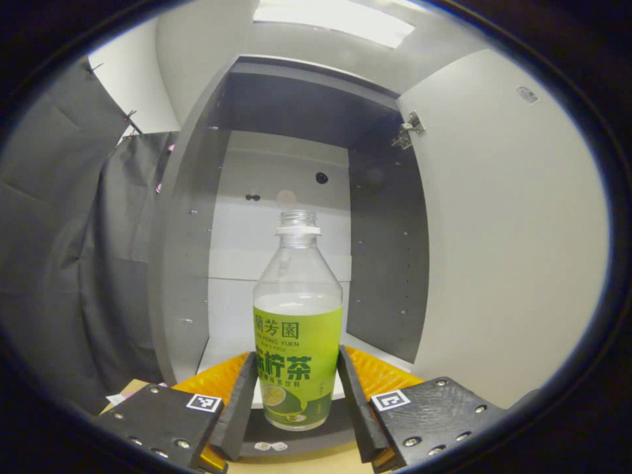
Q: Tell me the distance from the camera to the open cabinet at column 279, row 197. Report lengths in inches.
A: about 20 inches
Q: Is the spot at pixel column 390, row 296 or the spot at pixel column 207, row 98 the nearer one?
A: the spot at pixel column 207, row 98
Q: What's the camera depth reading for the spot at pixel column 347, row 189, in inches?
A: about 23 inches
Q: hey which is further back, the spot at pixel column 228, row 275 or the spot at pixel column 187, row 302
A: the spot at pixel column 228, row 275
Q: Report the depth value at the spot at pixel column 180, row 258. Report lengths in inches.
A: about 8 inches
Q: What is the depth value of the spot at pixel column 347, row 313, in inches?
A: about 20 inches
